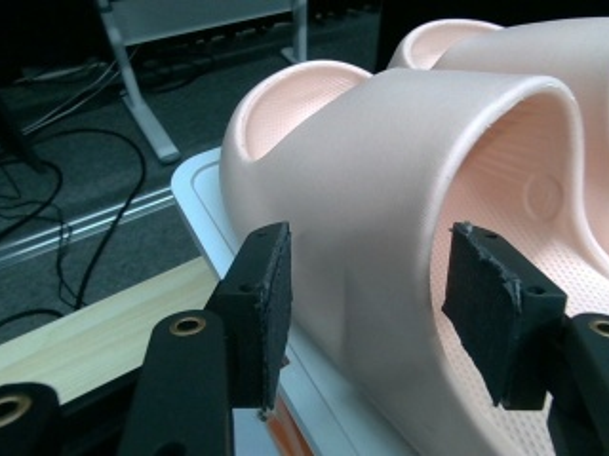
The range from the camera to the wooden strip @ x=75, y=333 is 361 millimeters.
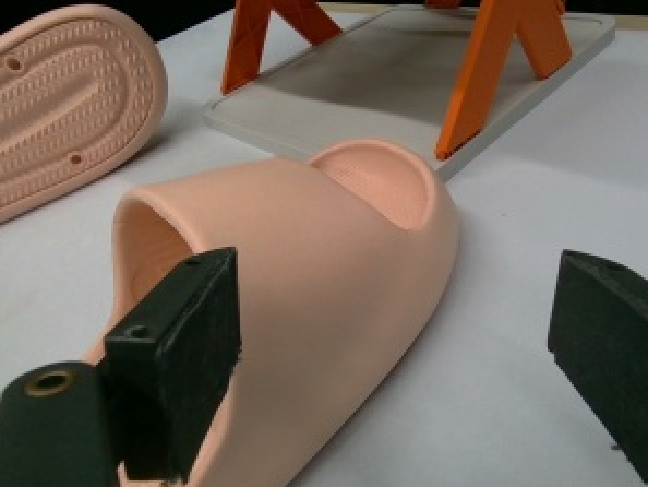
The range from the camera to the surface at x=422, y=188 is 208 millimeters.
